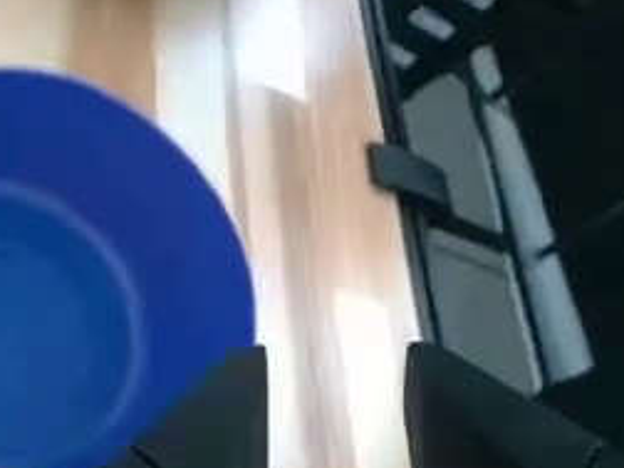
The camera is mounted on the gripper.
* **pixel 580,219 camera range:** 237 cm
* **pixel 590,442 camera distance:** 8 cm
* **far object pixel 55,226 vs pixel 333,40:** Pixel 333,40
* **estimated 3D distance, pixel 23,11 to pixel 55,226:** 10 cm
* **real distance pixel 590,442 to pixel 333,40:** 39 cm
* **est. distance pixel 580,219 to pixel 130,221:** 226 cm
